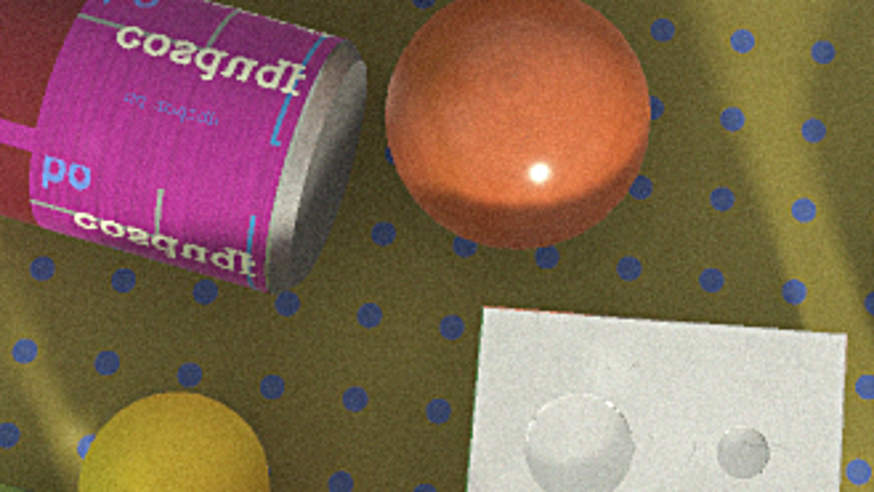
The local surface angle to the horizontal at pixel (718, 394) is 0 deg.
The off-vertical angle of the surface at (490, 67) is 78 deg.
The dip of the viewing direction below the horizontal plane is 80 deg.
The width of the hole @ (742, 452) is 1.2 centimeters.
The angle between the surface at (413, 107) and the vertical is 40 deg.
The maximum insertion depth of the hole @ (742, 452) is 0.5 centimeters.
